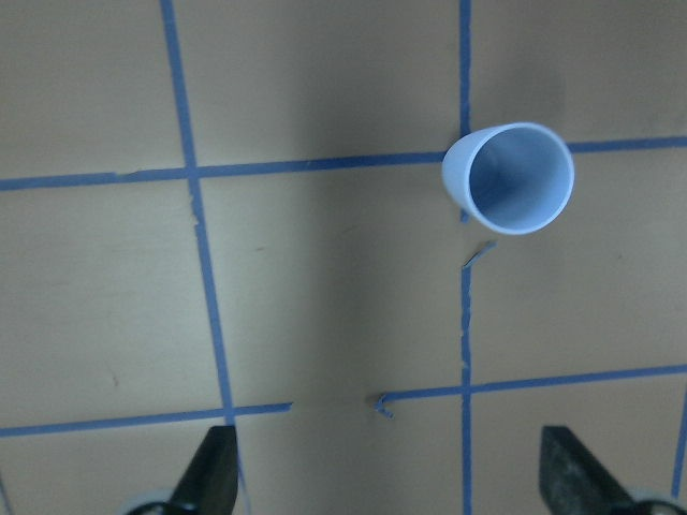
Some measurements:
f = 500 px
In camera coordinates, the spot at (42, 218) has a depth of 43.0 centimeters.
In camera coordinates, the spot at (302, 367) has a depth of 48.6 centimeters.
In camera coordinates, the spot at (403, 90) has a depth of 42.4 centimeters.
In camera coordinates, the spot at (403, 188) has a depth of 44.6 centimeters.
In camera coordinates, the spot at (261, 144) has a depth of 42.7 centimeters.
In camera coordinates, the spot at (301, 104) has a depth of 42.1 centimeters.
